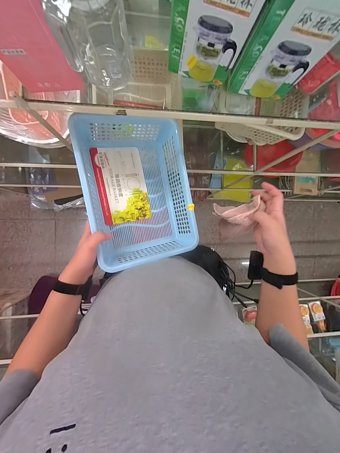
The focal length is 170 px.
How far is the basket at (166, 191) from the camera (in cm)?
44.4
